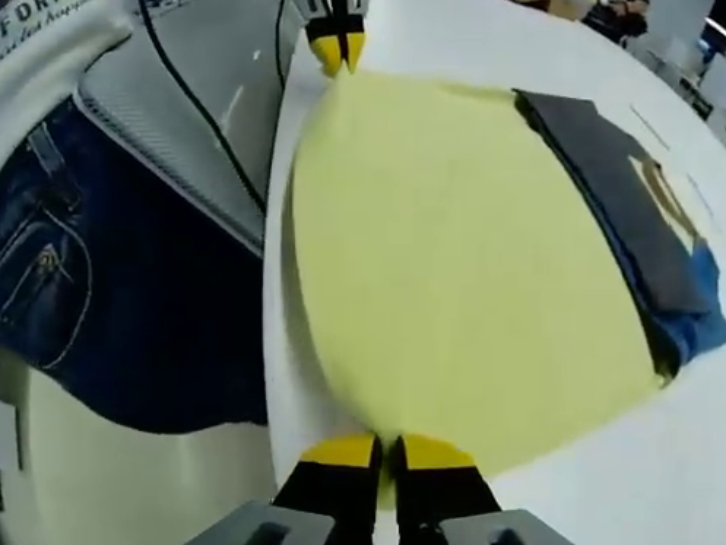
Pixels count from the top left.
distance from camera to the yellow cloth located at (453, 265), in centimetres? Tell me briefly.

18.3 centimeters, roughly.

distance from camera to the folded garment located at (621, 190), in centimetres? Tell me briefly.

21.6 centimeters, roughly.

distance from camera to point (307, 72), in centimetres? Tell me briefly.

33.1 centimeters, roughly.

